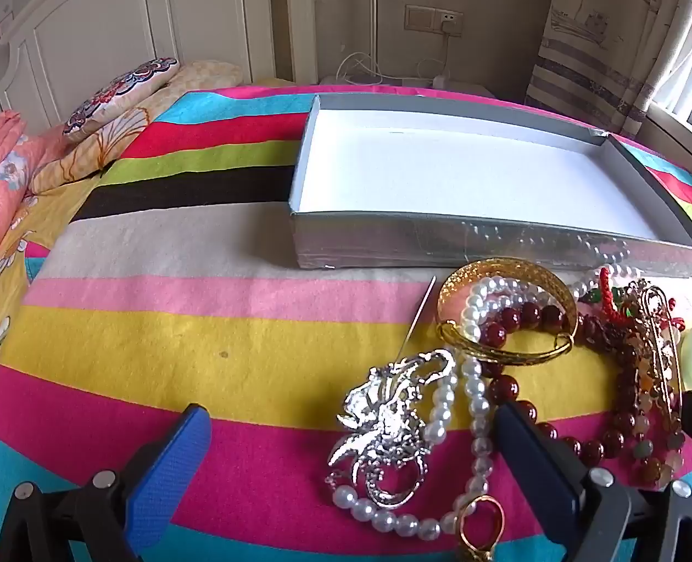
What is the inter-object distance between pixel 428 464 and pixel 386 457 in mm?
16

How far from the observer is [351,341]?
133 millimetres

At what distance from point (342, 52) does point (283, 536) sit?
1099 mm

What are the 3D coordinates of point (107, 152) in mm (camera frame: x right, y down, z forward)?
(-555, -317, 609)

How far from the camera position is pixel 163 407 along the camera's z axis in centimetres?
11.3

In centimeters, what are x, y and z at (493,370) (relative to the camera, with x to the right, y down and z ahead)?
(5.5, 3.3, 11.5)

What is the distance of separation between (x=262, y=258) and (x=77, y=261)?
0.455 feet

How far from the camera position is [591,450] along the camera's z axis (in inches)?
3.51

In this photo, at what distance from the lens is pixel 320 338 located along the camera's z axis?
13.4cm

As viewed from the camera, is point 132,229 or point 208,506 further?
point 132,229

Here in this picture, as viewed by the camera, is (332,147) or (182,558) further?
(332,147)

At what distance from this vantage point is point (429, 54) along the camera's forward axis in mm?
853

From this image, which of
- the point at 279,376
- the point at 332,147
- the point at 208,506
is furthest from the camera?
the point at 332,147

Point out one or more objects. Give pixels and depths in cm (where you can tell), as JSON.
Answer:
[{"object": "gold bangle", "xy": [508, 309]}, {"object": "shallow grey box", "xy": [463, 231], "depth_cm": 13.8}, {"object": "silver brooch", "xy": [389, 426], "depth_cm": 9.9}, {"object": "pearl strand", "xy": [474, 391]}]

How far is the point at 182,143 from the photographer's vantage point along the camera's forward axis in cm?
27.3

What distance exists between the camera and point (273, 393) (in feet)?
0.39

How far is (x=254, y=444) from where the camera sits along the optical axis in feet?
0.34

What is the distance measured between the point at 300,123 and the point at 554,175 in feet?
0.72
